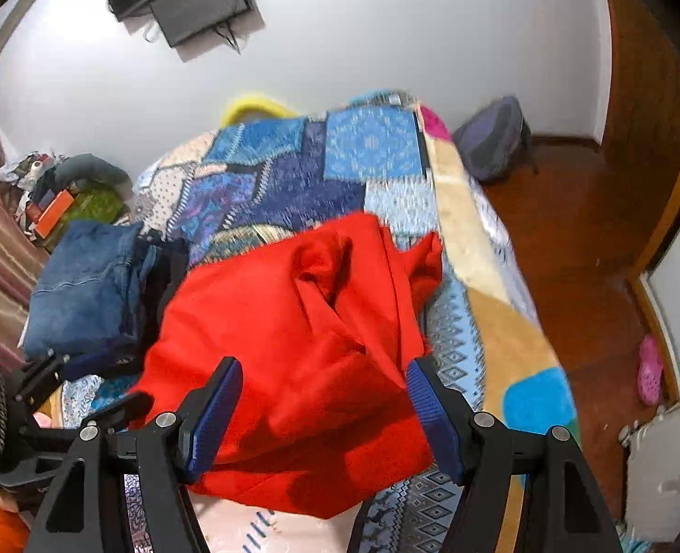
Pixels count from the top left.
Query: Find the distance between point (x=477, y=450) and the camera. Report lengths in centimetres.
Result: About 6.1 centimeters from the camera.
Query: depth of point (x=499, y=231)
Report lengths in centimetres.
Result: 51.7 centimeters, roughly.
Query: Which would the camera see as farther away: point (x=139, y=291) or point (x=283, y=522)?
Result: I think point (x=139, y=291).
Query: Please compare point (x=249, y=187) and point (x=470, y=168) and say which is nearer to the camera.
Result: Point (x=249, y=187) is nearer the lens.
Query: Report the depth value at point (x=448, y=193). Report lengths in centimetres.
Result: It's roughly 47.6 centimeters from the lens.
